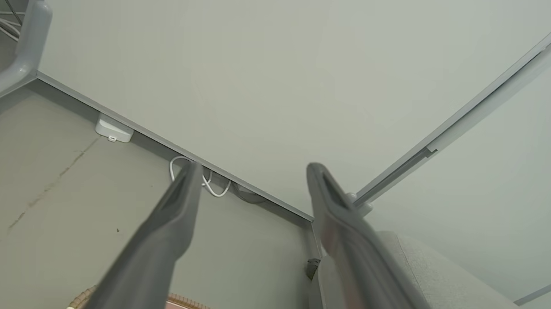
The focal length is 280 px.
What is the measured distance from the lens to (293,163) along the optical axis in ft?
2.76

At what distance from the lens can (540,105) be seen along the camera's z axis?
753 millimetres

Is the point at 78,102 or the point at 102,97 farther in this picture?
the point at 78,102

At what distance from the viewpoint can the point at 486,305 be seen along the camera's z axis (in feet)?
1.97

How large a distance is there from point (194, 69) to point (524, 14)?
0.77m

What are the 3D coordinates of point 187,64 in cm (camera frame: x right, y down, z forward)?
(-20.9, -21.5, 65.7)

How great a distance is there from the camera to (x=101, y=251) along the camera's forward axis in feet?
1.77

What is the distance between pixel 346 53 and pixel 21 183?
2.456ft

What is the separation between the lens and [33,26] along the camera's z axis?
0.58 m

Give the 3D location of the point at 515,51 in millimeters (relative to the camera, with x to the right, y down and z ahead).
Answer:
(583, -251, 676)

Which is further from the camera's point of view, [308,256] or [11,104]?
[308,256]

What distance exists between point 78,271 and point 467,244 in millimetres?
1257

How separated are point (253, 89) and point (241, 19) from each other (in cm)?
16.5

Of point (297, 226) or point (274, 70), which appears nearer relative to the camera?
point (274, 70)

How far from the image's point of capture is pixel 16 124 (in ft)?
1.96

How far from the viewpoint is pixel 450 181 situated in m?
0.90

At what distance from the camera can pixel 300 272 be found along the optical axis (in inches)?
33.93

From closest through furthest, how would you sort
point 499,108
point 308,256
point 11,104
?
point 11,104
point 499,108
point 308,256

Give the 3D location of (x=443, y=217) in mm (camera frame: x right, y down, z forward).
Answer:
(590, 222, 1001)

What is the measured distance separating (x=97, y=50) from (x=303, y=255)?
2.710 feet

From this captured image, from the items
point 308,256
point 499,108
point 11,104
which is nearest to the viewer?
point 11,104

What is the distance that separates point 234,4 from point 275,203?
60.1 centimetres

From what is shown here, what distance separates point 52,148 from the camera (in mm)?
617
